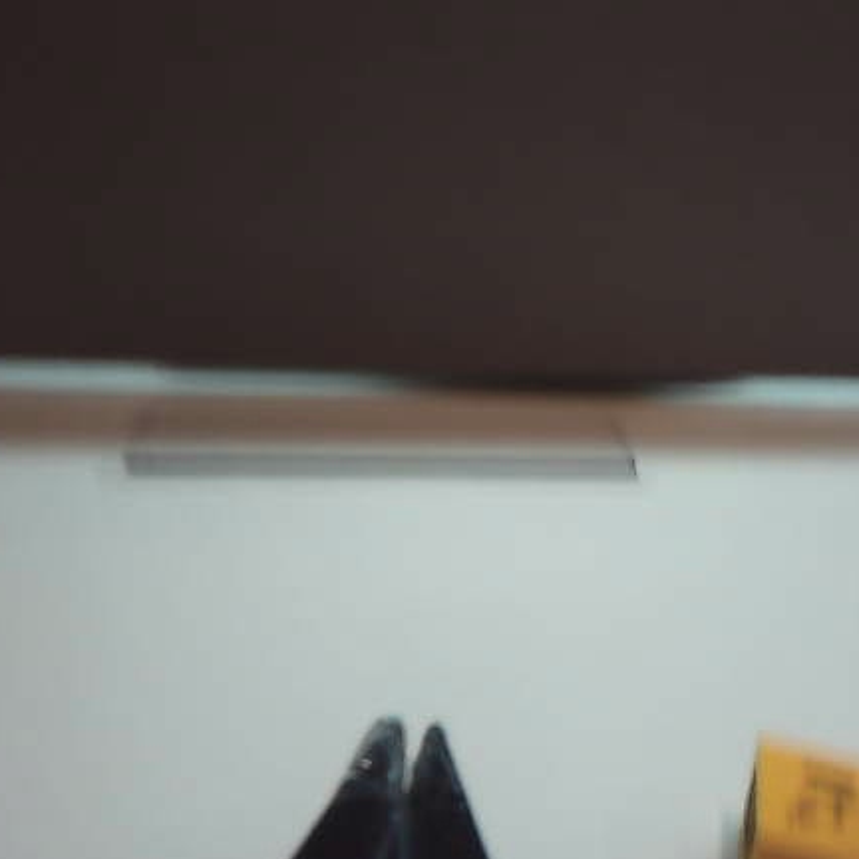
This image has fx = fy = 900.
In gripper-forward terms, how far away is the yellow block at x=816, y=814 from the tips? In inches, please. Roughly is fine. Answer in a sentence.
Projected onto the approach axis, the distance from the fingertips to the yellow block at x=816, y=814 comes to 6 in.
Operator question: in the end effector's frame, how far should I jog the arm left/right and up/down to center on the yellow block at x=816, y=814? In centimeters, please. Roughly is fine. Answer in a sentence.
The alignment correction needed for the yellow block at x=816, y=814 in the gripper frame is 13 cm to the right and 22 cm down.
